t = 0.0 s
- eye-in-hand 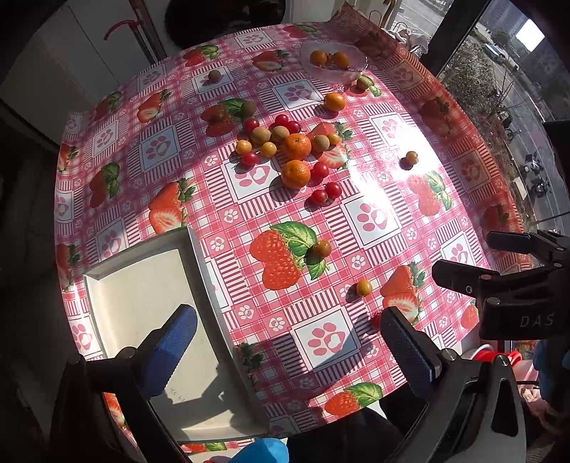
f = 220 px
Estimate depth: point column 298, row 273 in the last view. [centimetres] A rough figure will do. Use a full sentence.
Looking through the camera, point column 298, row 273 in the last view is about 27 centimeters away.

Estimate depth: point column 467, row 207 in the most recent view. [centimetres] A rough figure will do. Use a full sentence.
The camera sees point column 467, row 207 in the most recent view at a depth of 30 centimeters.

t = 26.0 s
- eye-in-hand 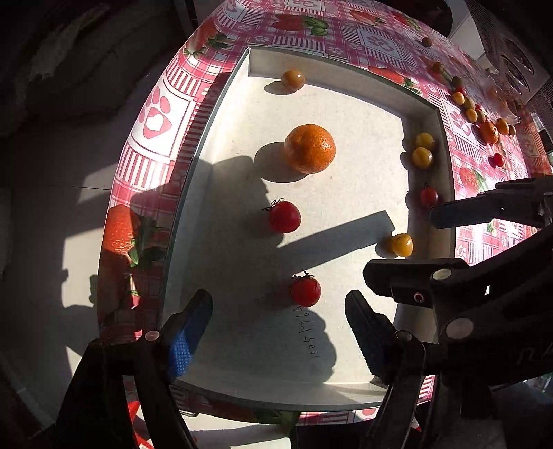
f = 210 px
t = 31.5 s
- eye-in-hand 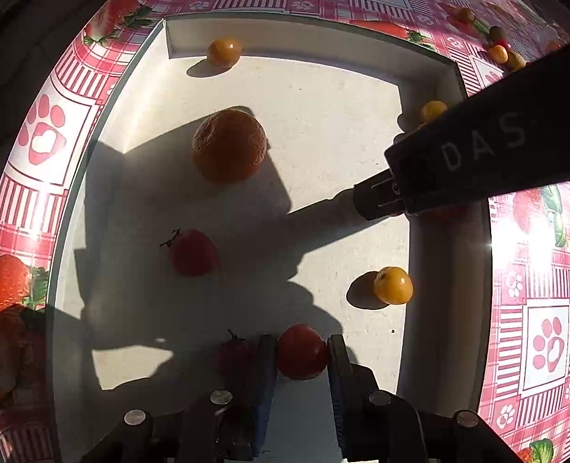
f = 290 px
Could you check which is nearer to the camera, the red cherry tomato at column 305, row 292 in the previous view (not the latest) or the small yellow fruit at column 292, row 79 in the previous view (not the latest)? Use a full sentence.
Of the two, the red cherry tomato at column 305, row 292 in the previous view (not the latest) and the small yellow fruit at column 292, row 79 in the previous view (not the latest), the one nearest the camera is the red cherry tomato.

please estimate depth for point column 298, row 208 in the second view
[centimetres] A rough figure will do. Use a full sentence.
Seen from the camera, point column 298, row 208 in the second view lies at a depth of 16 centimeters.

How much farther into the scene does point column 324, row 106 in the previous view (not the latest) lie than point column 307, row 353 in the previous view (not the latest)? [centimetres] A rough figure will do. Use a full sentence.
The difference in camera distance, point column 324, row 106 in the previous view (not the latest) minus point column 307, row 353 in the previous view (not the latest), is 3 centimeters.

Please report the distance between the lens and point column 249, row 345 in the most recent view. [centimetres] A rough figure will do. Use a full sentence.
The camera sees point column 249, row 345 in the most recent view at a depth of 13 centimeters.

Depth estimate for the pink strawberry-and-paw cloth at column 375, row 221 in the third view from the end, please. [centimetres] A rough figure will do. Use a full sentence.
The distance between the lens and the pink strawberry-and-paw cloth at column 375, row 221 in the third view from the end is 28 centimeters.

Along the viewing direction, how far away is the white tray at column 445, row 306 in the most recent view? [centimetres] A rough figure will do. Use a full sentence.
The distance between the lens and the white tray at column 445, row 306 in the most recent view is 14 centimeters.

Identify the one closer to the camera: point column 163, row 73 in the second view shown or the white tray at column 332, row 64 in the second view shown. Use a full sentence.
Between point column 163, row 73 in the second view shown and the white tray at column 332, row 64 in the second view shown, the lens is nearest to point column 163, row 73 in the second view shown.

